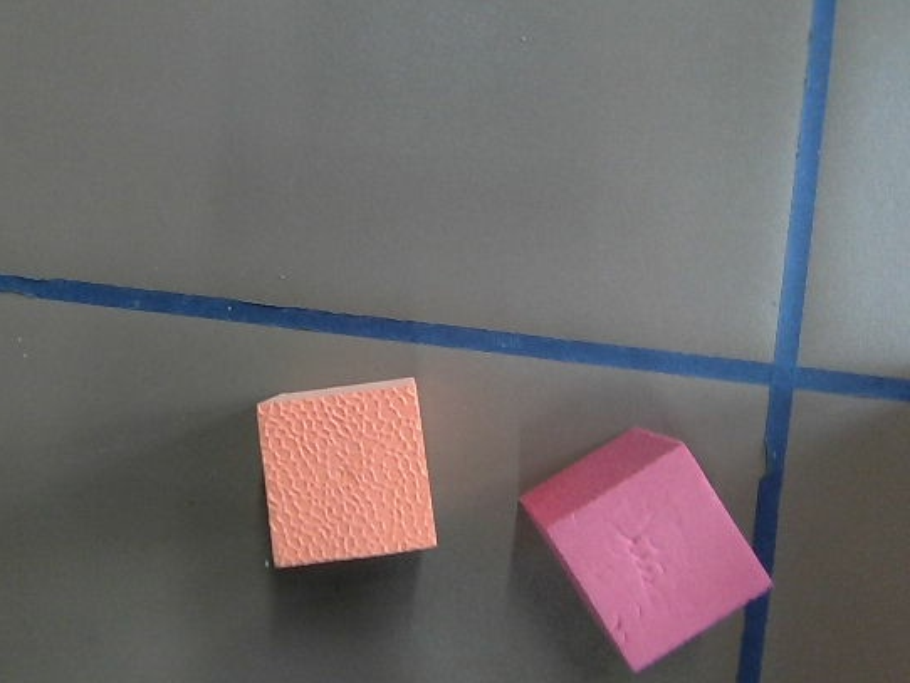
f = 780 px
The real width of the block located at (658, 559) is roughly 6.1 centimetres.
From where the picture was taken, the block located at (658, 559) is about 28.0 centimetres away.
